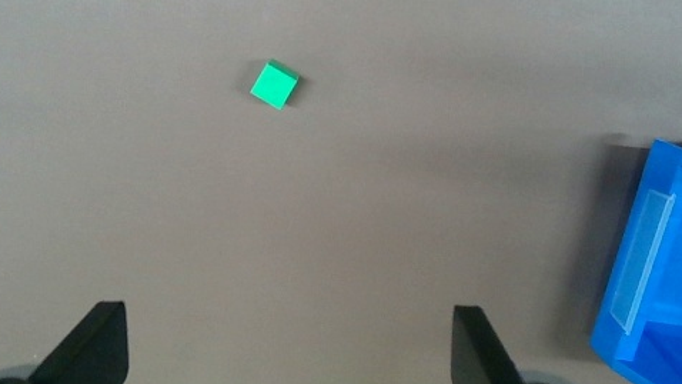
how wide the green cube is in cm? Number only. 3.5
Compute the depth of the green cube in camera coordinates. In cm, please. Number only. 55.6
